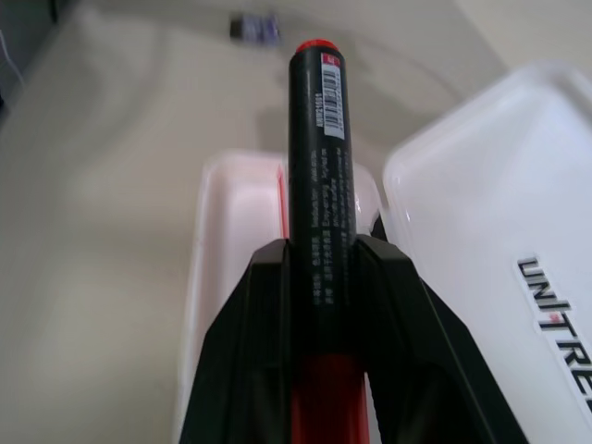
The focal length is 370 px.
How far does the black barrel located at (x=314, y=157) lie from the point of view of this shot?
Looking through the camera, the black barrel located at (x=314, y=157) is about 9.5 cm away.

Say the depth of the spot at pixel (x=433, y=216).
In this image, the depth of the spot at pixel (x=433, y=216) is roughly 16.1 cm.

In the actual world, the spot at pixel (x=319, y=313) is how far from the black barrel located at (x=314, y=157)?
The straight-line distance between the spot at pixel (x=319, y=313) and the black barrel located at (x=314, y=157) is 4.0 cm.

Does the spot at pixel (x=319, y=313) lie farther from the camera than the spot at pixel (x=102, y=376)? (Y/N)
N

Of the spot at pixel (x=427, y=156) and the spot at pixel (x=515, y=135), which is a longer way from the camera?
In terms of distance to the camera, between the spot at pixel (x=427, y=156) and the spot at pixel (x=515, y=135) the larger belongs to the spot at pixel (x=427, y=156).

